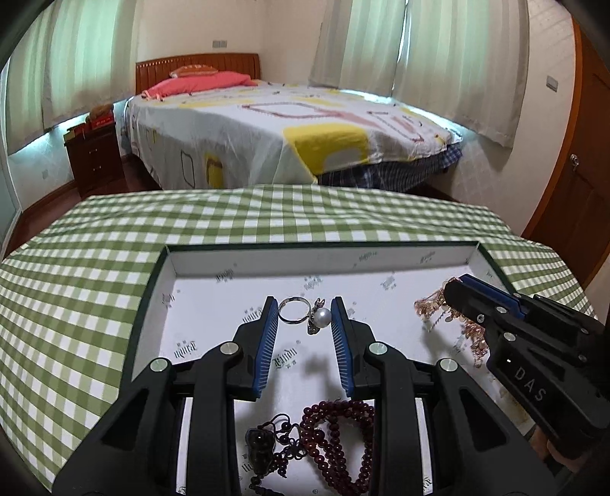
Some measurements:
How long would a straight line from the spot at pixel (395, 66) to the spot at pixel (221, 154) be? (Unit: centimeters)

155.6 cm

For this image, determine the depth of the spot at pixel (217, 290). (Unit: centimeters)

18.4 cm

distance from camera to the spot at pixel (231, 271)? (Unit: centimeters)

19.4 cm

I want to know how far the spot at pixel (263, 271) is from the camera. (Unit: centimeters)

19.9 cm

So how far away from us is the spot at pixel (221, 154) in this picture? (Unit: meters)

0.451 m

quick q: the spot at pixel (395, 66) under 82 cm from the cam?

Nope

